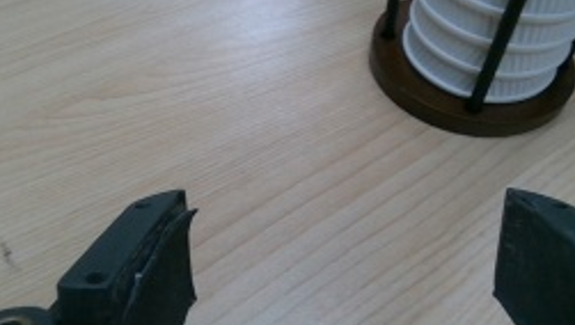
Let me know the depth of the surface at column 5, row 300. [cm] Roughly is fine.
18cm

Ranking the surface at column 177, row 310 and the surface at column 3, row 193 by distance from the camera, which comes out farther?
the surface at column 3, row 193

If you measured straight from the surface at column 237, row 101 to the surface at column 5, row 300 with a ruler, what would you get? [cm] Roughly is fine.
13cm

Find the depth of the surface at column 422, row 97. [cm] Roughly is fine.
24cm

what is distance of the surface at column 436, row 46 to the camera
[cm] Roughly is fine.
23cm

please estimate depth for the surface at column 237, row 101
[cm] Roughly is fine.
25cm

